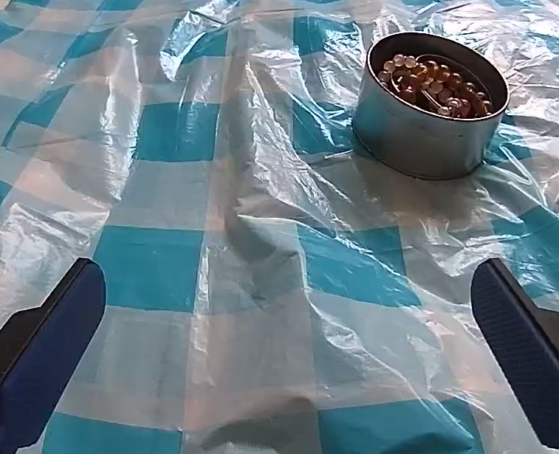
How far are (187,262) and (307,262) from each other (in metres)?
0.06

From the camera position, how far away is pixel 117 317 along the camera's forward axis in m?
0.20

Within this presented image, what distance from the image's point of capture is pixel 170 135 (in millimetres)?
294

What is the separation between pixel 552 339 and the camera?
76mm

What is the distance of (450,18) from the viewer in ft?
1.24

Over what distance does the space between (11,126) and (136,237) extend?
0.12 metres

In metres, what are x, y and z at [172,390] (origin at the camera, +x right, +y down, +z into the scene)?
(-0.044, 0.070, 0.180)

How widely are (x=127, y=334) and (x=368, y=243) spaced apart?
0.425 feet

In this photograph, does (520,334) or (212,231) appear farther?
(212,231)

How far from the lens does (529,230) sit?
231mm

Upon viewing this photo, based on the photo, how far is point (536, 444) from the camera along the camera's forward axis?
0.455 ft

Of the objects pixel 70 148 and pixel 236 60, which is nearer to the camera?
pixel 70 148

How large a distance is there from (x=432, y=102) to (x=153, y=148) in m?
0.18

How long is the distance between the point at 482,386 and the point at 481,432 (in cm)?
2.4

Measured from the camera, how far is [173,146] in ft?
0.94

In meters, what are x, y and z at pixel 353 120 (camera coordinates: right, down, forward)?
(0.050, -0.071, 0.300)

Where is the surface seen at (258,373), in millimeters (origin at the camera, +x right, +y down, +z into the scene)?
(-8, 58, 175)

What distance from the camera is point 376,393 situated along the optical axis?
0.521 feet

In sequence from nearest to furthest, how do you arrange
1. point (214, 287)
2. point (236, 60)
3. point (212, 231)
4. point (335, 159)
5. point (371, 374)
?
1. point (371, 374)
2. point (214, 287)
3. point (212, 231)
4. point (335, 159)
5. point (236, 60)

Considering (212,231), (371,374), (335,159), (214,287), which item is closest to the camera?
(371,374)

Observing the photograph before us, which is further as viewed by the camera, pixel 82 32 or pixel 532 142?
pixel 82 32

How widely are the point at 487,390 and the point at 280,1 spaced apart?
383 millimetres

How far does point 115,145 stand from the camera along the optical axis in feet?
0.91
